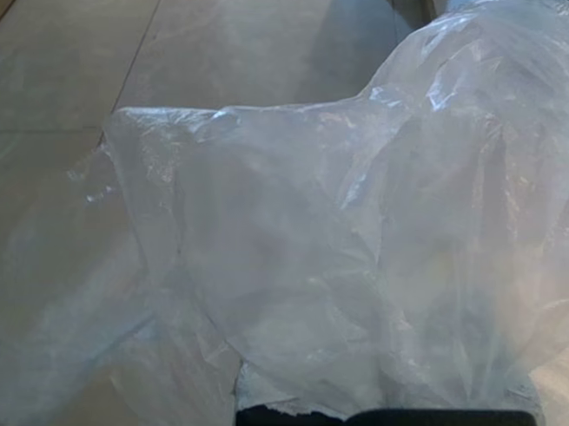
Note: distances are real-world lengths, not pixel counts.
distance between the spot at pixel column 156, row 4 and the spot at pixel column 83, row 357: 98.0cm
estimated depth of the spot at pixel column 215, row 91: 120.7cm
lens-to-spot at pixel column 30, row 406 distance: 79.7cm
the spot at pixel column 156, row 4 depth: 145.3cm
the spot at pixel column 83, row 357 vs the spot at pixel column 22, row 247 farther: the spot at pixel column 22, row 247
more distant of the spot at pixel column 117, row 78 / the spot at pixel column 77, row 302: the spot at pixel column 117, row 78
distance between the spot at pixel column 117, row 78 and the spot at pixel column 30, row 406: 72.9cm
